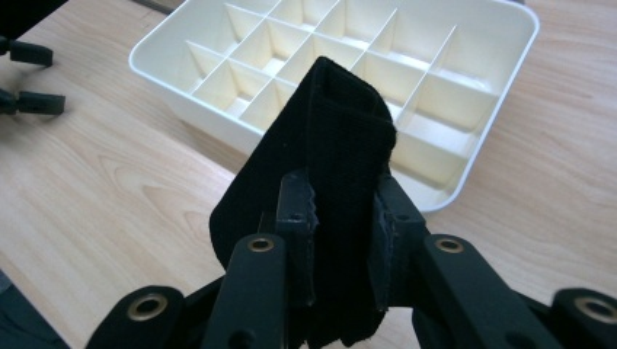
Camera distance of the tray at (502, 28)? About 26.0 centimetres from the camera.
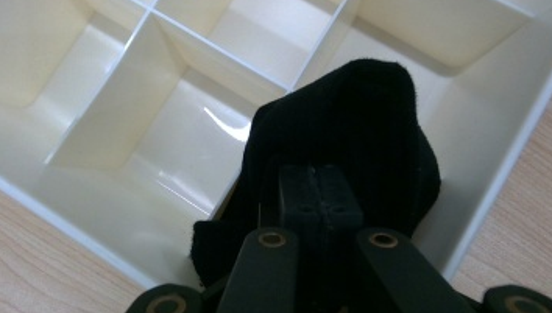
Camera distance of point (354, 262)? About 7.3 centimetres from the camera.
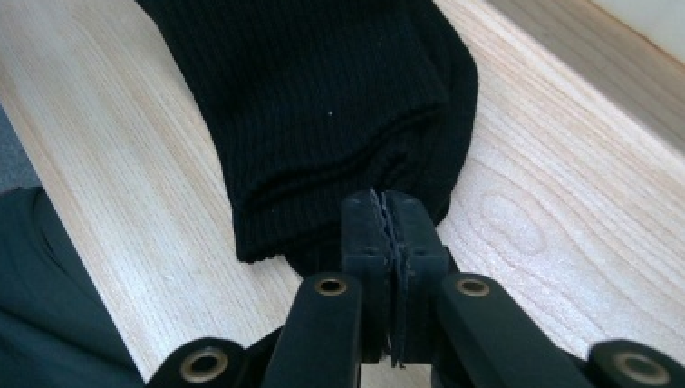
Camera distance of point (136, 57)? About 17.7 centimetres from the camera.
